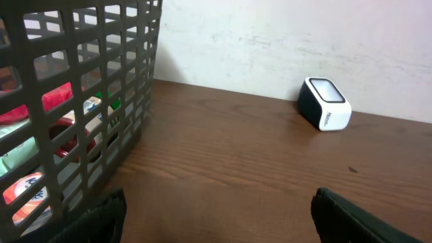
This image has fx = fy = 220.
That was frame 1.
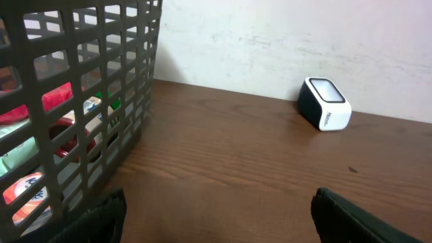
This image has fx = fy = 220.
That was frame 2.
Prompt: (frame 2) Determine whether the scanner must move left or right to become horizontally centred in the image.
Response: Left

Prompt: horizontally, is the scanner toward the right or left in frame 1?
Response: Right

